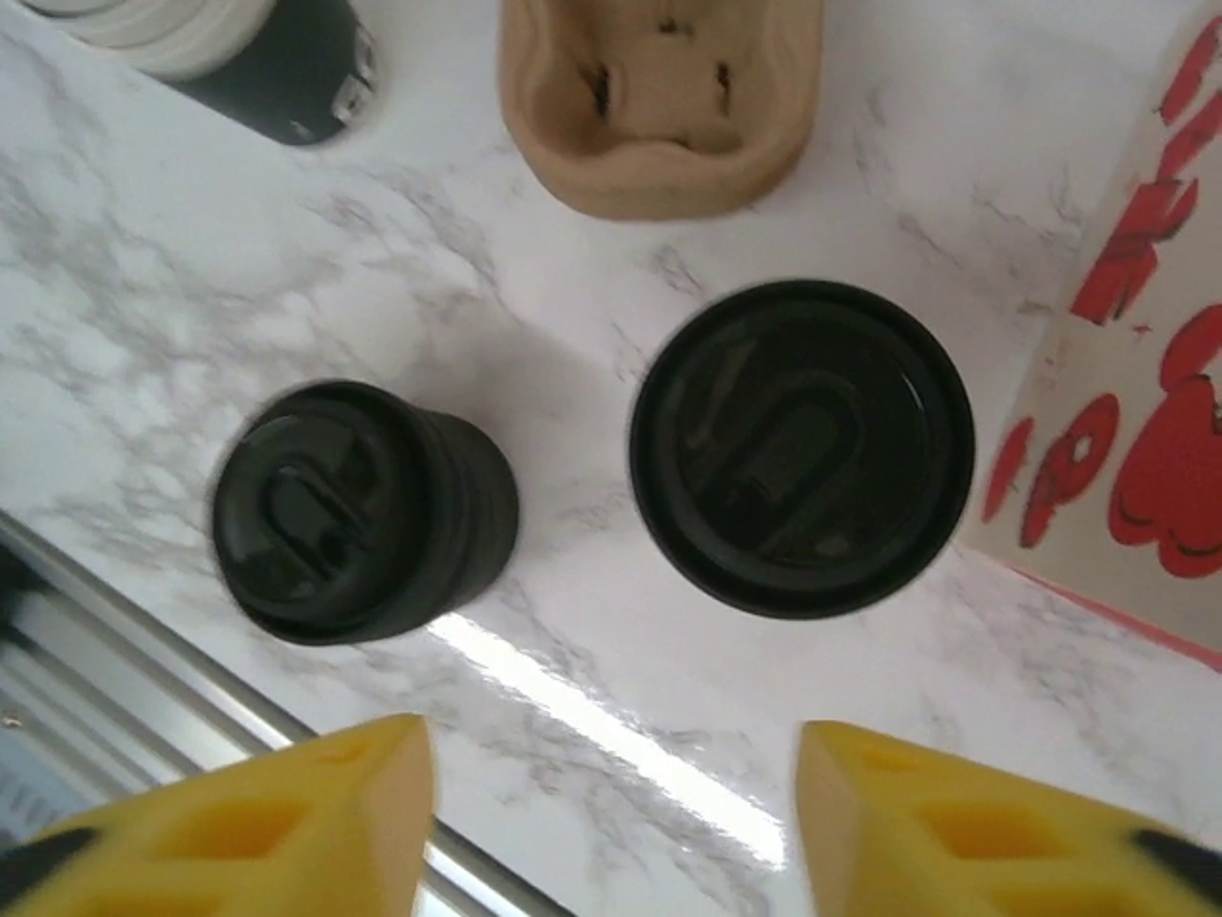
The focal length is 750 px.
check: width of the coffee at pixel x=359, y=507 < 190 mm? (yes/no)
Yes
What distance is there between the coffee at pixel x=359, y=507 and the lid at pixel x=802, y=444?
Around 135 mm
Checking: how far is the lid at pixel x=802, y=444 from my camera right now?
Around 183 mm
